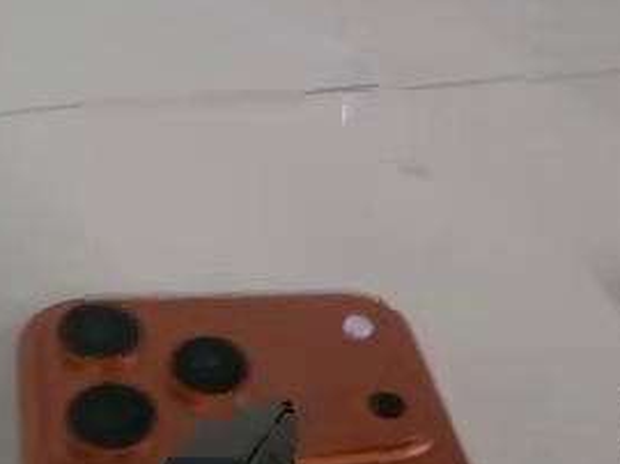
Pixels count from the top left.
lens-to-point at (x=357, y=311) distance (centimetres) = 18.3
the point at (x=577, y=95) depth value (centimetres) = 29.7
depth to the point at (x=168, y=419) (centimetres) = 15.2
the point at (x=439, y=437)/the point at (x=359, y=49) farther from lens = point at (x=359, y=49)
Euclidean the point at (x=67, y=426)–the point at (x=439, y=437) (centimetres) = 6.5
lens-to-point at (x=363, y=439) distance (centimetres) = 15.8
